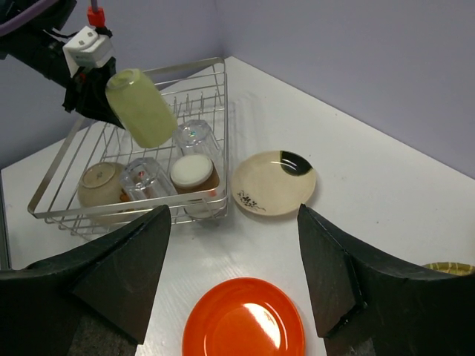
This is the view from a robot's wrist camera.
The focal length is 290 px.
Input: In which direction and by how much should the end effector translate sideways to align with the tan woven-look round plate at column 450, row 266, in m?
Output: right 0.270
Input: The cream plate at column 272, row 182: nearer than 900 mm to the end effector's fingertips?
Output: yes
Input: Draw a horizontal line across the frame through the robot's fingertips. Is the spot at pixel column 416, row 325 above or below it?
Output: below
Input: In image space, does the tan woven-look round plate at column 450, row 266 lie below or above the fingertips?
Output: below
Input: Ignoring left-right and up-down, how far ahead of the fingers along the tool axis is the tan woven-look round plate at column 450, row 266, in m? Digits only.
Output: 0.069
